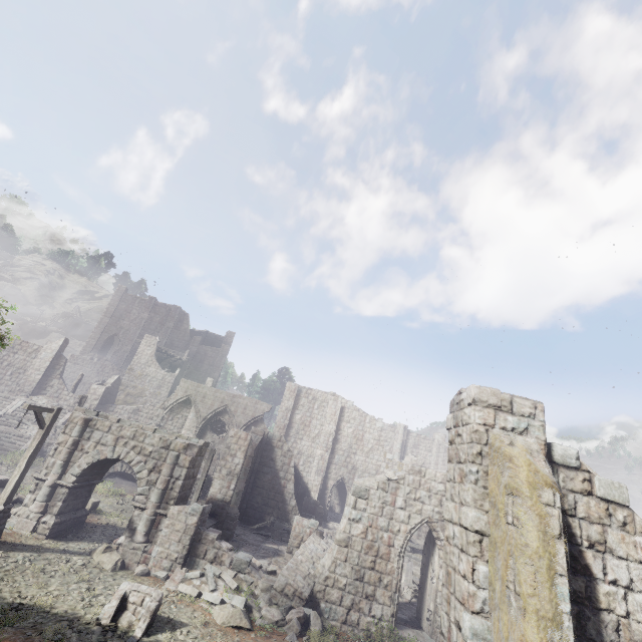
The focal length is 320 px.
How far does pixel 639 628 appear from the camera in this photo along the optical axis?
16.6 ft

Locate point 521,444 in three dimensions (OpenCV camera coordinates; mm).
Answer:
(3424, 2120, 5492)

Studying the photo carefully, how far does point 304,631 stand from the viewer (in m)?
11.2

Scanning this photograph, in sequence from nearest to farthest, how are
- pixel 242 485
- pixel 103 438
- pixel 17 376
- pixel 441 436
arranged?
pixel 103 438 → pixel 242 485 → pixel 17 376 → pixel 441 436

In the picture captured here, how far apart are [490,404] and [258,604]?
1178cm

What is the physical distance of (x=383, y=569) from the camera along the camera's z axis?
12820mm

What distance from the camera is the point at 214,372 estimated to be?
54.5 m

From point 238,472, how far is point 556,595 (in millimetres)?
16846

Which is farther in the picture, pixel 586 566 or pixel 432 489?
pixel 432 489

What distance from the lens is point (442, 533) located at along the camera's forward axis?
13297 mm

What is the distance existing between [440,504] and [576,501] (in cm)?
919

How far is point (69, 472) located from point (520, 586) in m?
16.9

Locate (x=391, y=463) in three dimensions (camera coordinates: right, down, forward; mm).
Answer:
(7181, 14514, 32594)

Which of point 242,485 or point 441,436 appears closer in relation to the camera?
point 242,485

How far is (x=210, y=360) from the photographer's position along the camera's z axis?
55312mm

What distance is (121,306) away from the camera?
176ft

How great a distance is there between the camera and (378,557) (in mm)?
12977

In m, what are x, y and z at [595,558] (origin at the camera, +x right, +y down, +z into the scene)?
(4.64, 4.01, 5.43)

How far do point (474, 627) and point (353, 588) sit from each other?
973 centimetres

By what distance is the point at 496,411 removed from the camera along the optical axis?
623 cm

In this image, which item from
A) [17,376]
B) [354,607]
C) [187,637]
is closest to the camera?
[187,637]

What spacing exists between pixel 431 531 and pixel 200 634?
363 inches

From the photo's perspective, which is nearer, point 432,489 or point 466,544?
point 466,544
